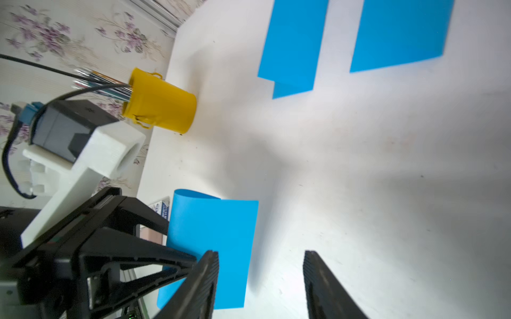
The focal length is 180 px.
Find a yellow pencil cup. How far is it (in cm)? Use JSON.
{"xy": [162, 105], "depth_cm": 34.6}
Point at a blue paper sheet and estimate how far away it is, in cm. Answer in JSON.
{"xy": [403, 28], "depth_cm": 14.3}
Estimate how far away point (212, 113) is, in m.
0.34
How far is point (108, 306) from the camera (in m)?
0.13
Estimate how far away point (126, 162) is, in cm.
13.3
